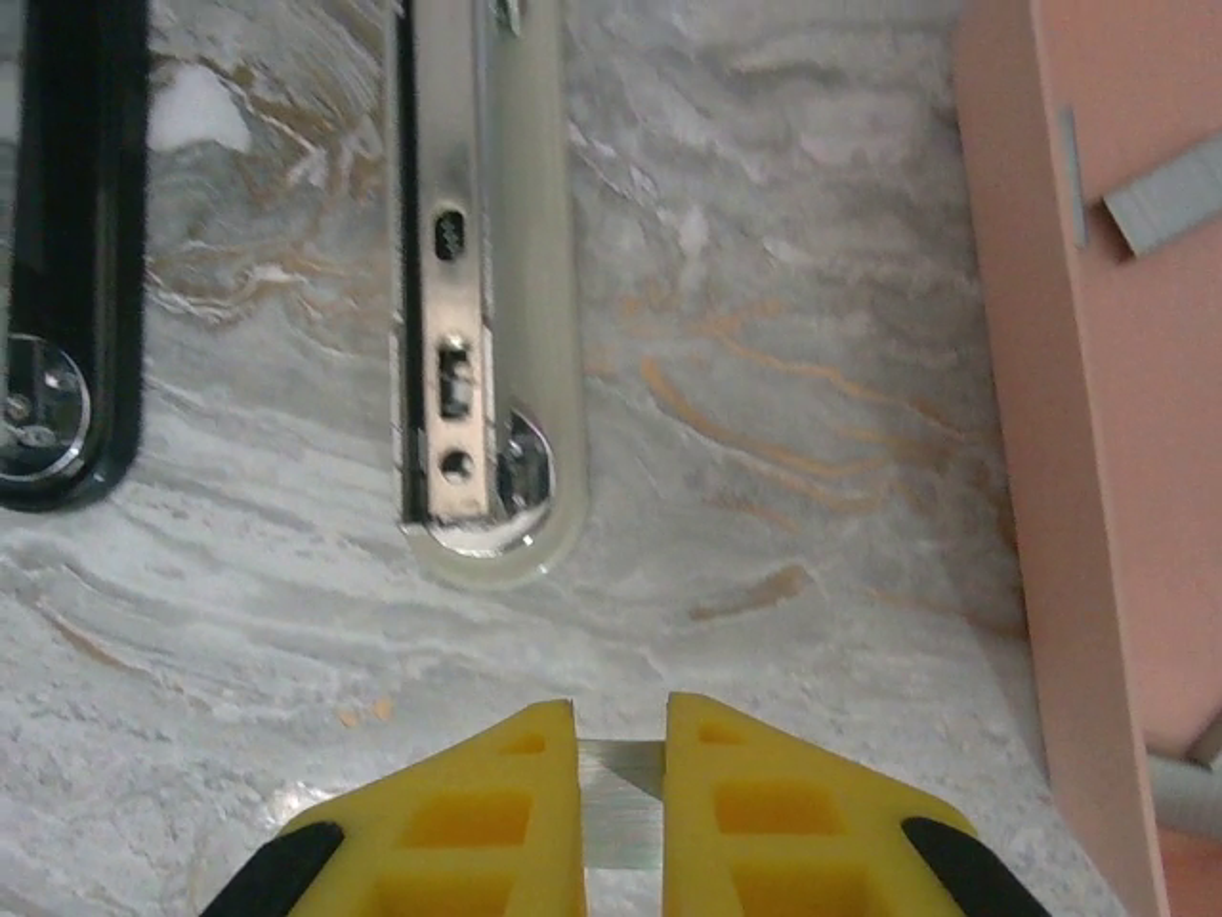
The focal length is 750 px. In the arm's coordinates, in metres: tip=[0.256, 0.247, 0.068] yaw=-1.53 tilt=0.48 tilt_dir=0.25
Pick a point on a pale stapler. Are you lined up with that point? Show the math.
Pale stapler: at (487, 287)
Spot straight below the gripper: (649, 647)
Gap right in the picture: about -0.021 m
Gap up in the picture: about 0.064 m
Picture right, in the arm's axes = (cos(yaw), sin(yaw)) = (cos(-1.53), sin(-1.53)) = (0.041, -0.999)
Picture up, in the arm's axes = (-sin(yaw), cos(yaw)) = (0.999, 0.041)
Move = gap right * picture right + gap up * picture up = -0.021 * (0.041, -0.999) + 0.064 * (0.999, 0.041) = (0.063, 0.024) m
New position = tip + move = (0.256, 0.247) + (0.063, 0.024) = (0.319, 0.271) m
Length of the move = sqrt(0.063^2 + 0.024^2) = 0.067 m
Lined up (within 0.02 m)? 0.067 >= 0.02, so no
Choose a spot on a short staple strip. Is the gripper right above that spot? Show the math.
Short staple strip: at (615, 812)
Spot straight below the gripper: (649, 647)
Gap right in the picture: about -0.001 m
Gap up in the picture: about -0.012 m
Picture right, in the arm's axes = (cos(yaw), sin(yaw)) = (cos(-1.53), sin(-1.53)) = (0.041, -0.999)
Picture up, in the arm's axes = (-sin(yaw), cos(yaw)) = (0.999, 0.041)
Move = gap right * picture right + gap up * picture up = -0.001 * (0.041, -0.999) + (-0.012) * (0.999, 0.041) = (-0.012, 0.001) m
New position = tip + move = (0.256, 0.247) + (-0.012, 0.001) = (0.244, 0.248) m
Length of the move = sqrt((-0.012)^2 + 0.001^2) = 0.012 m
Lined up (within 0.02 m)? 0.012 < 0.02, so yes
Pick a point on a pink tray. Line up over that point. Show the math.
Pink tray: at (1091, 421)
Spot straight below the gripper: (649, 647)
Gap right in the picture: about 0.063 m
Gap up in the picture: about 0.039 m
Picture right, in the arm's axes = (cos(yaw), sin(yaw)) = (cos(-1.53), sin(-1.53)) = (0.041, -0.999)
Picture up, in the arm's axes = (-sin(yaw), cos(yaw)) = (0.999, 0.041)
Move = gap right * picture right + gap up * picture up = 0.063 * (0.041, -0.999) + 0.039 * (0.999, 0.041) = (0.042, -0.061) m
New position = tip + move = (0.256, 0.247) + (0.042, -0.061) = (0.298, 0.186) m
Length of the move = sqrt(0.042^2 + (-0.061)^2) = 0.074 m
Lined up before the move (within 0.02 m)? 0.074 >= 0.02, so no
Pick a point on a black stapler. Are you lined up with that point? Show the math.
Black stapler: at (67, 249)
Spot straight below the gripper: (649, 647)
Gap right in the picture: about -0.111 m
Gap up in the picture: about 0.080 m
Picture right, in the arm's axes = (cos(yaw), sin(yaw)) = (cos(-1.53), sin(-1.53)) = (0.041, -0.999)
Picture up, in the arm's axes = (-sin(yaw), cos(yaw)) = (0.999, 0.041)
Move = gap right * picture right + gap up * picture up = -0.111 * (0.041, -0.999) + 0.080 * (0.999, 0.041) = (0.075, 0.114) m
New position = tip + move = (0.256, 0.247) + (0.075, 0.114) = (0.331, 0.361) m
Length of the move = sqrt(0.075^2 + 0.114^2) = 0.136 m
Lined up (within 0.02 m)? 0.136 >= 0.02, so no
